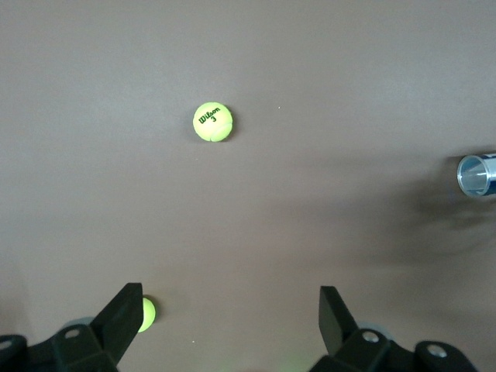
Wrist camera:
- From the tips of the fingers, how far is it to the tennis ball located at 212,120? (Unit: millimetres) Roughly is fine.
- 387 mm
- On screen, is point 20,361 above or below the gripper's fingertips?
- below
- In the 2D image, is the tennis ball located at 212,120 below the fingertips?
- no
